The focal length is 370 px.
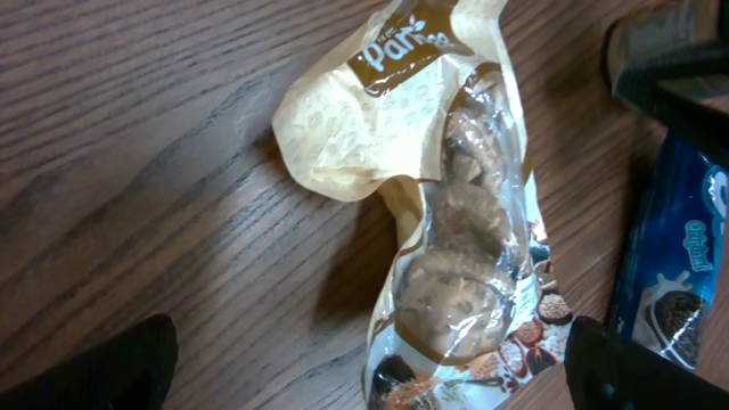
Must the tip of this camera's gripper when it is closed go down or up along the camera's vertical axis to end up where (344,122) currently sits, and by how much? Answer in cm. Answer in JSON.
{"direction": "up", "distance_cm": 6.6}

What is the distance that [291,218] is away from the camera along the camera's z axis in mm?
166

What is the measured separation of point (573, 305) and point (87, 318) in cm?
26.1

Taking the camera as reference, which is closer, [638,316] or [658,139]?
[638,316]

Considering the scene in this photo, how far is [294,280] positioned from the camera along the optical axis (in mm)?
168

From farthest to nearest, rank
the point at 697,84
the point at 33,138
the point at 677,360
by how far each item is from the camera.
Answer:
the point at 677,360, the point at 697,84, the point at 33,138

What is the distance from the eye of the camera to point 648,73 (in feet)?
0.56

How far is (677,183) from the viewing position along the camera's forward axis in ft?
0.77

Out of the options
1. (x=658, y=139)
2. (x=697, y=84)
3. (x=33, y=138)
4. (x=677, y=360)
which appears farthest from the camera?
(x=658, y=139)

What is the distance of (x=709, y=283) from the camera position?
22.4 cm

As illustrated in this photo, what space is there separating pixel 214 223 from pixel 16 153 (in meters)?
0.07

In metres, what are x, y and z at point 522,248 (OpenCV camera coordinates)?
(0.068, 0.019, 0.160)

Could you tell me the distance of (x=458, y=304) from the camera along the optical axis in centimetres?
15.0

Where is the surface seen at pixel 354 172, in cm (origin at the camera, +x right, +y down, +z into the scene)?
(-0.4, -1.4, 15.2)

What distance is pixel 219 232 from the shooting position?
0.15 m

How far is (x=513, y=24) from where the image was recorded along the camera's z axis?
21.3 cm

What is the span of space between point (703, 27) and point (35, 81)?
0.998ft

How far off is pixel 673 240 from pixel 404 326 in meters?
0.20

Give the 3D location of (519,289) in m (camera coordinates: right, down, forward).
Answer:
(0.066, 0.036, 0.157)

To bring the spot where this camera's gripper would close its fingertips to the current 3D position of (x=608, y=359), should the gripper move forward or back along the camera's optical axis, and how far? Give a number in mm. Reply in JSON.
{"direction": "back", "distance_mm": 18}

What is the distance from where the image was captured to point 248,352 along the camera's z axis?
161 mm

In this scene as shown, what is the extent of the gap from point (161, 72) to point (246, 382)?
0.439ft

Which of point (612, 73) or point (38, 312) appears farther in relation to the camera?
point (612, 73)

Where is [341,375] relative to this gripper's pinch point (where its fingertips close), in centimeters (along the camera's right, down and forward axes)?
(-1.1, 4.7, 8.1)

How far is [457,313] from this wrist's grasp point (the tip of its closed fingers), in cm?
6.6

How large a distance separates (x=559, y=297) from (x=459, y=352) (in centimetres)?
9.8

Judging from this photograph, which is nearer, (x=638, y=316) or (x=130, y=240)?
(x=130, y=240)
